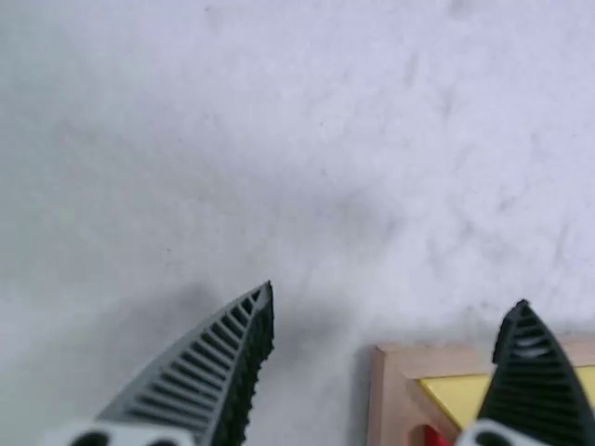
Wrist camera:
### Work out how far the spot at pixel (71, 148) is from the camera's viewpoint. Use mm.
116 mm

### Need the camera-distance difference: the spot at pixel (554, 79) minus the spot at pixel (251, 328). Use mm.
45 mm

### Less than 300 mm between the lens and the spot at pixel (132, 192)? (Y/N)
Y

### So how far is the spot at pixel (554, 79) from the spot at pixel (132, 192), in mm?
150 mm

